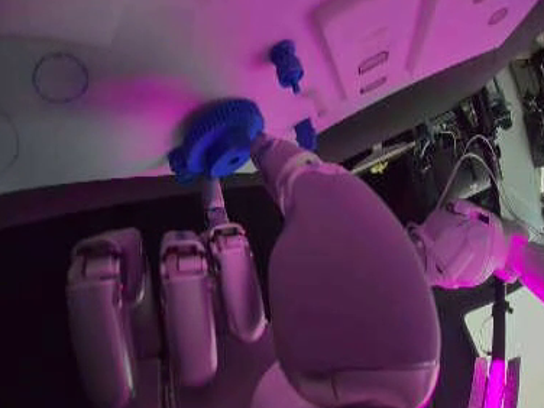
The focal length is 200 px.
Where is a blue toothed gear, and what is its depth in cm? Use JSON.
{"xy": [219, 139], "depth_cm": 12.4}
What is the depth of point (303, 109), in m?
0.168
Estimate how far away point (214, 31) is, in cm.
6.6
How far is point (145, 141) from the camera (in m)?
0.113
